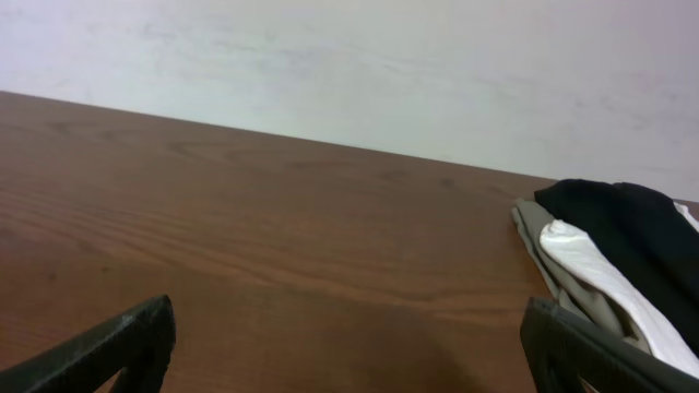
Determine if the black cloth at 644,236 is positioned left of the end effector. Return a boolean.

False

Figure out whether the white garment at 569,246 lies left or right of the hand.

Right.

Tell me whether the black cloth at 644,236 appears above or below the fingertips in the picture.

Above.

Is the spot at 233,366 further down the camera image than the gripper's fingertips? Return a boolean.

True.

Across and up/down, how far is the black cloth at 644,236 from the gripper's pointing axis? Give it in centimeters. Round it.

Right: 31 centimeters / down: 12 centimeters.

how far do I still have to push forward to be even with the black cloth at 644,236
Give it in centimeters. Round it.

25 centimeters.

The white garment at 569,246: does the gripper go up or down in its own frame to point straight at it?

Down.

